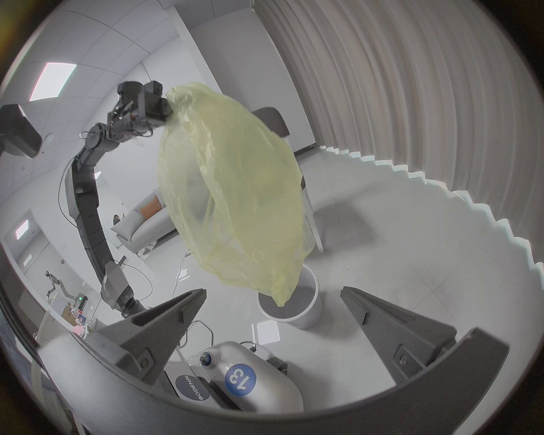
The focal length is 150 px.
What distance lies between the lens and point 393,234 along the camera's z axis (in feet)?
2.159

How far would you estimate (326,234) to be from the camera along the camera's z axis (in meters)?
0.894

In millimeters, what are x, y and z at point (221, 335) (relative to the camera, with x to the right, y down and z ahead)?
(-271, 633, 635)

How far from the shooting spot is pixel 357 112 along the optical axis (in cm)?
115.6

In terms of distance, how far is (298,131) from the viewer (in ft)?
7.540

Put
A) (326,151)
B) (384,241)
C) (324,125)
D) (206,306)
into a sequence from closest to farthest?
1. (384,241)
2. (206,306)
3. (324,125)
4. (326,151)

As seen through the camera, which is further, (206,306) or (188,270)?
(188,270)

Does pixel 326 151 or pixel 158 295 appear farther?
pixel 326 151

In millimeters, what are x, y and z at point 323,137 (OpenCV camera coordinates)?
(830, -1273, 2081)

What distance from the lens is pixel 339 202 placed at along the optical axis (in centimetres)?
107.5

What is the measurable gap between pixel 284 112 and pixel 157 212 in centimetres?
281.7

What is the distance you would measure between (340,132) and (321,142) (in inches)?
25.64

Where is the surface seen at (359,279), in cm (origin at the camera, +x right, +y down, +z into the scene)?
(40.9, 28.3, 58.8)

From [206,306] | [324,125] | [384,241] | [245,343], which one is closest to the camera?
[245,343]

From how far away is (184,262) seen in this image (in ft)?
4.488

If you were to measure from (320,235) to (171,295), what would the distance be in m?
1.328

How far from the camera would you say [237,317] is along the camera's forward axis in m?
0.694

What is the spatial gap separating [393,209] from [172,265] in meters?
2.100

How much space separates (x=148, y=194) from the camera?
89.26 inches

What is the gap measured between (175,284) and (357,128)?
238.9 cm

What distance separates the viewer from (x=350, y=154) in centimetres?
169.1

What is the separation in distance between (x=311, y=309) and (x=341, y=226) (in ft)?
2.076

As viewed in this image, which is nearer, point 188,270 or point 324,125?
point 188,270
